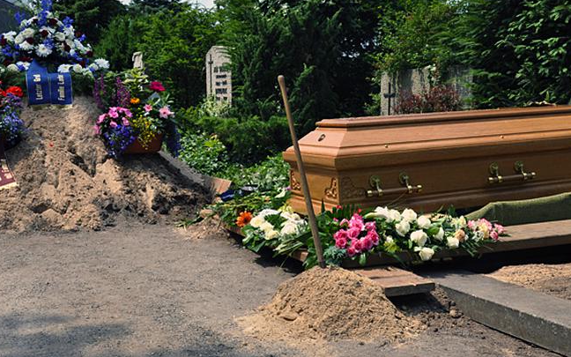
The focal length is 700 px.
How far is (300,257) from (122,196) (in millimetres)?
3253

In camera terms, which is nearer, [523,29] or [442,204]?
[442,204]

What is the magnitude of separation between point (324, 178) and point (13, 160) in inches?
156

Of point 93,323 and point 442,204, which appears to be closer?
point 93,323

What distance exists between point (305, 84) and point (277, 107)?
0.61 meters

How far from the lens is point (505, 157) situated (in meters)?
5.73

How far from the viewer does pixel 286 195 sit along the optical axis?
632 cm

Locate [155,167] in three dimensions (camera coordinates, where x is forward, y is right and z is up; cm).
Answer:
(820, -151, 13)

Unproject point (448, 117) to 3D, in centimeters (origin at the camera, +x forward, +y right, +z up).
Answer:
(575, 134, 50)

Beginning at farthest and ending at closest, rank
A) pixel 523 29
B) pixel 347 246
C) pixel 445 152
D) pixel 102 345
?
1. pixel 523 29
2. pixel 445 152
3. pixel 347 246
4. pixel 102 345

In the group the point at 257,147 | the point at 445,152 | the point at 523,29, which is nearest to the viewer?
the point at 445,152

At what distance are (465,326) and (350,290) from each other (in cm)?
68

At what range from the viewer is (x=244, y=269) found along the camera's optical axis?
5.42 meters

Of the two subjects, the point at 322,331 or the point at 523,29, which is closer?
the point at 322,331

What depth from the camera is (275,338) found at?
12.4 feet

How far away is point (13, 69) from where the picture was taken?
8286 millimetres

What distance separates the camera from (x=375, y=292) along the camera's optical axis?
13.1 feet

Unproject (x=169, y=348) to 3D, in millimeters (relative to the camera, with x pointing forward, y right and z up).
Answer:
(3638, -595, -874)

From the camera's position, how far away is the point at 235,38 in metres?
12.4

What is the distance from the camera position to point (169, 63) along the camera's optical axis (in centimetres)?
1754

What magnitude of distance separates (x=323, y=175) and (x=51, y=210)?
3.30 m

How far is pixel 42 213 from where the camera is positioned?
23.6ft

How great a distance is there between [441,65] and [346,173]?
5121mm
